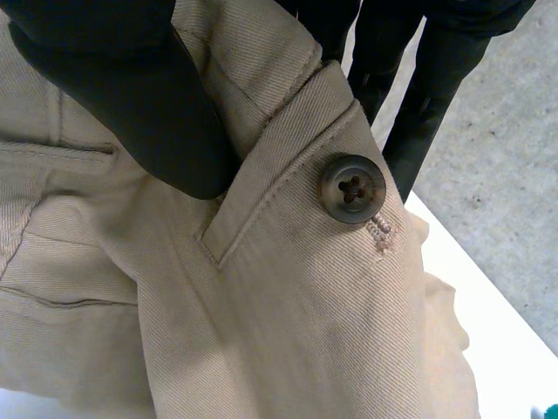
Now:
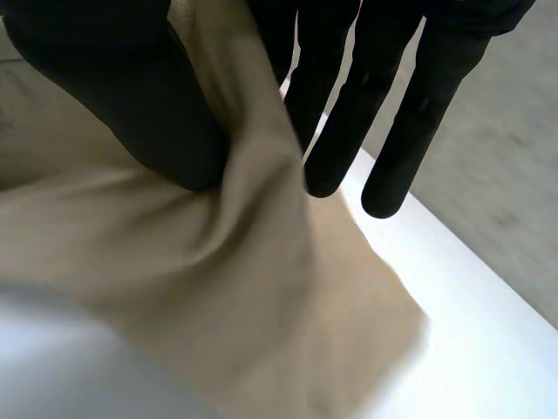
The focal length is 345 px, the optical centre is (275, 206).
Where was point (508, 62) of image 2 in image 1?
[492, 61]
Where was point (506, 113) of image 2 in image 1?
[485, 107]
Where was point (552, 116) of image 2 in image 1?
[523, 114]
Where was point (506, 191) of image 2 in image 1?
[478, 177]
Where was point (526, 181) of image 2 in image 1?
[495, 169]
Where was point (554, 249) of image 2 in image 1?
[511, 229]
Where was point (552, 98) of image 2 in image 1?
[525, 97]
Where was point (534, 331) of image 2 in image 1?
[481, 295]
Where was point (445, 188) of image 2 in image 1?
[426, 170]
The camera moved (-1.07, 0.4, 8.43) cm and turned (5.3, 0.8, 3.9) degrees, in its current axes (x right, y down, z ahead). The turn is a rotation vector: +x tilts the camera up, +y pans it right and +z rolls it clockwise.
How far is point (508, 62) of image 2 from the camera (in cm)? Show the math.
Match in image 1: (492, 61)
Lens distortion: small
Corrected for the turn = (492, 61) rotated by (-5.3, -0.8, -3.9) degrees = (469, 85)
Shift in x = 469 − 508 = -39 px
Pixels from centre = 469 − 275 = 194 px
Depth = (focal length × move right − pixels from centre × move ahead) ÷ shift = (345 × (-1.07) − 194 × 8.43) ÷ (-39) = (-369.15 − 1635.42) ÷ (-39) = -2004.57 ÷ (-39) = 51.4 cm
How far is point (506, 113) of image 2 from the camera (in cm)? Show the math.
Match in image 1: (485, 107)
Lens distortion: small
Corrected for the turn = (485, 107) rotated by (-5.3, -0.8, -3.9) degrees = (468, 128)
Shift in x = 468 − 506 = -38 px
Pixels from centre = 468 − 275 = 193 px
Depth = (focal length × move right − pixels from centre × move ahead) ÷ shift = (345 × (-1.07) − 193 × 8.43) ÷ (-38) = (-369.15 − 1626.99) ÷ (-38) = -1996.14 ÷ (-38) = 52.5 cm
